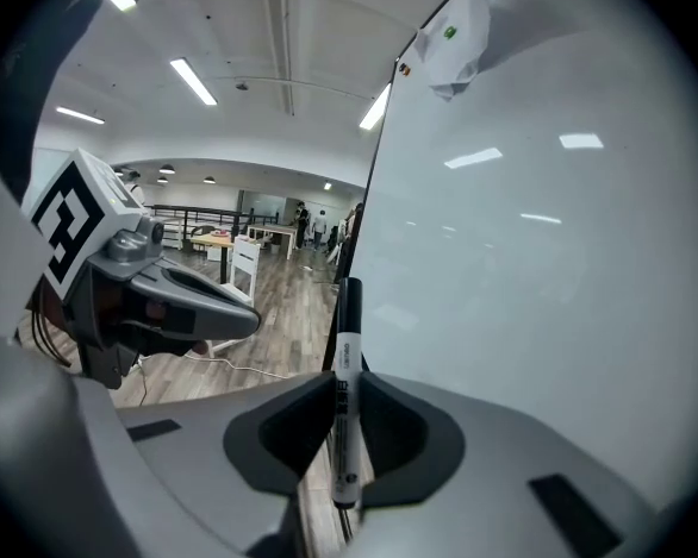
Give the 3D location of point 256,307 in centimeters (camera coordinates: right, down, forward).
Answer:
(-111.9, 34.3, 201.9)

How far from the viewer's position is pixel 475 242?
0.149m

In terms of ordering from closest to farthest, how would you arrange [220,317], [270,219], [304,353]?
[220,317], [304,353], [270,219]

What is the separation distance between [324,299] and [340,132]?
3064mm

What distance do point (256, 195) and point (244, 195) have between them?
0.334 meters

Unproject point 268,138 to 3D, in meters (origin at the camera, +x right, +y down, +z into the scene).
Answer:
(-1.508, -2.665, 2.740)

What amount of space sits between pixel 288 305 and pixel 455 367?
7.604ft

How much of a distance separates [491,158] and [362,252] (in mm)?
359

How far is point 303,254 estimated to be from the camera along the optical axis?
4.826 m

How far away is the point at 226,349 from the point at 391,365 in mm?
1549

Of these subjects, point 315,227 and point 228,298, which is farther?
point 315,227

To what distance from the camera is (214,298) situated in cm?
12.4

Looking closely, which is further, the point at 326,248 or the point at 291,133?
the point at 326,248

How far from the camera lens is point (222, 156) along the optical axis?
270.1cm

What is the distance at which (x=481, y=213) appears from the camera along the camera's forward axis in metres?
0.143

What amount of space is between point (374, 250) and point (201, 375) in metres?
1.434

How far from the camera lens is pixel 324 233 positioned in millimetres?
4803

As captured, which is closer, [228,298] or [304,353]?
[228,298]

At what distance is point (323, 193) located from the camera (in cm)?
442.2

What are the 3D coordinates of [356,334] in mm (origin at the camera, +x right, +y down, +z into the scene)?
(5, 36, 113)

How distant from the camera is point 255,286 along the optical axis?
256.5 cm

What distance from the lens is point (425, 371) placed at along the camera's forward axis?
7.39 inches

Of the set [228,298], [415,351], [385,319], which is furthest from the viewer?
[385,319]
